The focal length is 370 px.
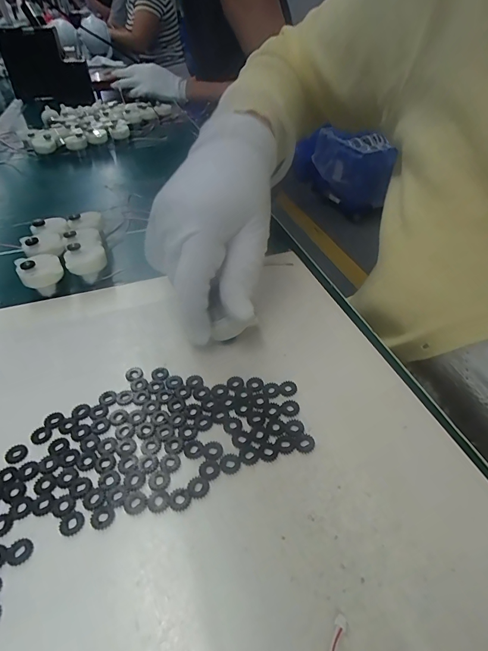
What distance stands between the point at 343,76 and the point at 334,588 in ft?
1.122

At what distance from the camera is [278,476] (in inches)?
7.46

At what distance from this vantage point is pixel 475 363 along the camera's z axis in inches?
8.37

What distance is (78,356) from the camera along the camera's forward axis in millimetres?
278

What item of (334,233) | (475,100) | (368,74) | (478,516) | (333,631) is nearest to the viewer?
(333,631)

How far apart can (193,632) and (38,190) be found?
1.719 ft

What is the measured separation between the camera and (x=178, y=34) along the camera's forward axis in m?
2.016

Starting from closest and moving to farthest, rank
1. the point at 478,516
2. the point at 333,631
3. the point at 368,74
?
the point at 333,631, the point at 478,516, the point at 368,74

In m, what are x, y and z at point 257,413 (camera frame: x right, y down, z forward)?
(0.008, 0.051, 0.217)

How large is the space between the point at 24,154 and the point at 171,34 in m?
1.865

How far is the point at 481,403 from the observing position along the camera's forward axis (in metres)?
0.220

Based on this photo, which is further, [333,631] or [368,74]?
[368,74]

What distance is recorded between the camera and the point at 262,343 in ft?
0.847

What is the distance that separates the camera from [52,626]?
146 millimetres

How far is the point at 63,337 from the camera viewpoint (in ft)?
0.924

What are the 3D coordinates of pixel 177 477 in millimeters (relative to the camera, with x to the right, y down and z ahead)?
(-34, 77, 189)

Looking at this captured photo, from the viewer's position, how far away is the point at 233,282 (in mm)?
236

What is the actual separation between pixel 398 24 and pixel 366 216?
6.169 feet

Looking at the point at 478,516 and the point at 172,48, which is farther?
the point at 172,48

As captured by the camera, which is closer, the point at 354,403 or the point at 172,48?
the point at 354,403

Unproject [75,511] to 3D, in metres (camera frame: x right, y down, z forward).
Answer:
(-0.080, 0.089, 0.178)

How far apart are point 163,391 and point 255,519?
0.093 m

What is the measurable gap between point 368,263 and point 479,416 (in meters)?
1.892
